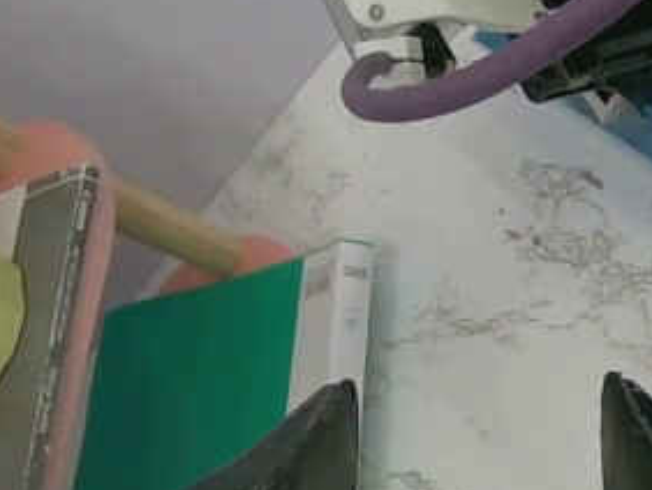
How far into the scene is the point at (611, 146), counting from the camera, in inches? About 20.1 inches
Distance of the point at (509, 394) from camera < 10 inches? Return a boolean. False
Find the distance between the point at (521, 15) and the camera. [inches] About 12.4 inches
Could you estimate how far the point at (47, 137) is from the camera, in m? About 0.514 meters
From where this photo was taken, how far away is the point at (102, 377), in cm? About 67.8 centimeters
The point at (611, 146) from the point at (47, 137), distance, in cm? About 30.9 centimeters
